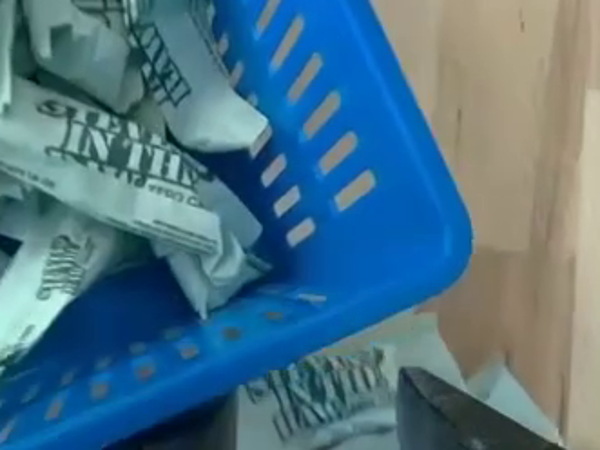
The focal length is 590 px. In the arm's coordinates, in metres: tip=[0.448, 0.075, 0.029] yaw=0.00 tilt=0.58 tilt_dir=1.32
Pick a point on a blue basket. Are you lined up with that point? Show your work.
Blue basket: pixel (307, 11)
Spot straight below the gripper: (300, 402)
Error right in the image ≈ -0.009 m
Error up in the image ≈ 0.059 m
Image right, in the arm's axes = (cos(yaw), sin(yaw)) = (cos(0.00), sin(0.00)) = (1.000, 0.000)
Image up, in the arm's axes = (-sin(yaw), cos(yaw)) = (0.000, 1.000)
Move = error right * image right + error up * image up = -0.009 * (1.000, 0.000) + 0.059 * (0.000, 1.000) = (-0.009, 0.059) m
Goal = tip + move = (0.448, 0.075) + (-0.009, 0.059) = (0.439, 0.134) m
Distance to move = sqrt((-0.009)^2 + 0.059^2) = 0.060 m
Lined up (within 0.02 m)? 0.060 >= 0.02, so no
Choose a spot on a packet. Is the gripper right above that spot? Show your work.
Packet: pixel (64, 254)
Spot straight below the gripper: (300, 402)
Error right in the image ≈ -0.049 m
Error up in the image ≈ 0.026 m
Image right, in the arm's axes = (cos(yaw), sin(yaw)) = (cos(0.00), sin(0.00)) = (1.000, 0.000)
Image up, in the arm's axes = (-sin(yaw), cos(yaw)) = (0.000, 1.000)
Move = error right * image right + error up * image up = -0.049 * (1.000, 0.000) + 0.026 * (0.000, 1.000) = (-0.049, 0.026) m
Goal = tip + move = (0.448, 0.075) + (-0.049, 0.026) = (0.399, 0.101) m
Distance to move = sqrt((-0.049)^2 + 0.026^2) = 0.055 m
Lined up (within 0.02 m)? 0.055 >= 0.02, so no
